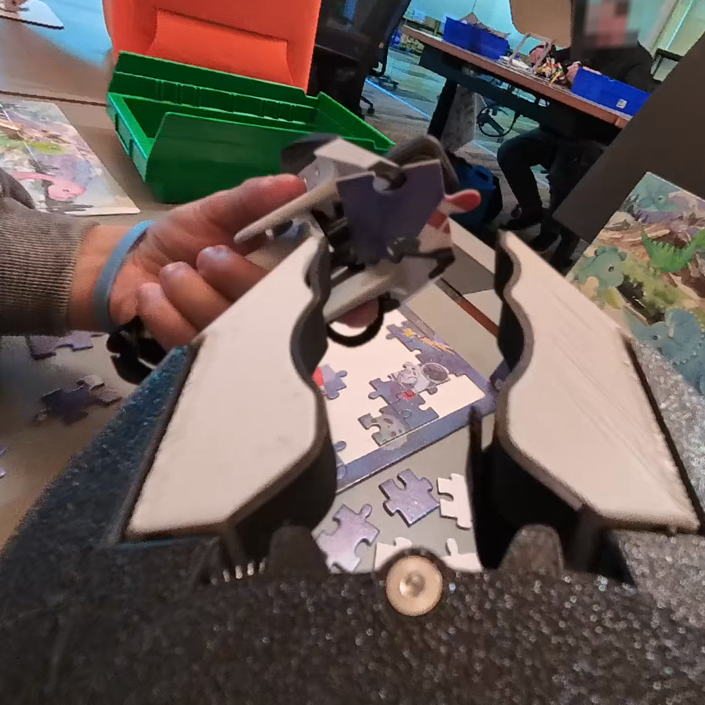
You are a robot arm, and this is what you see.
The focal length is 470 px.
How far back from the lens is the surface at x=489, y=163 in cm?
343.6 cm
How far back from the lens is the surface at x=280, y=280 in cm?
11.2 cm
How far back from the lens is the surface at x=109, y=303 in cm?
26.5 cm
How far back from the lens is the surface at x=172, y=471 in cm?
7.6 cm
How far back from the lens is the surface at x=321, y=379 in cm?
37.7 cm
